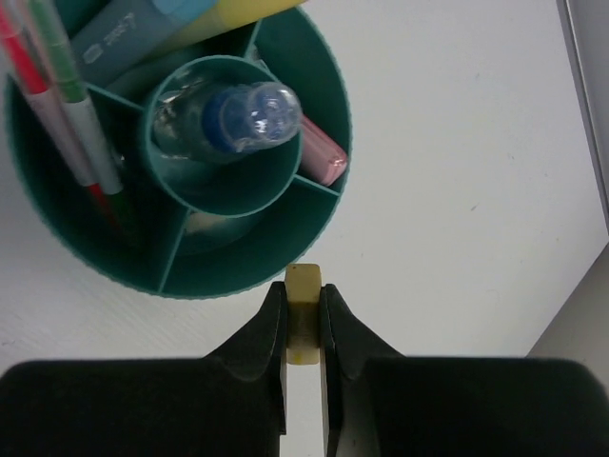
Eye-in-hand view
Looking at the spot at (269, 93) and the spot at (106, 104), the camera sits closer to the spot at (269, 93).
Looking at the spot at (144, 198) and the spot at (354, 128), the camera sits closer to the spot at (144, 198).
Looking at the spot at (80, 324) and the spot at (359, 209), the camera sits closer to the spot at (80, 324).
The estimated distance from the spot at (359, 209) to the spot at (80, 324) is 8.8 inches.
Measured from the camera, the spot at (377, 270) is 13.9 inches away.
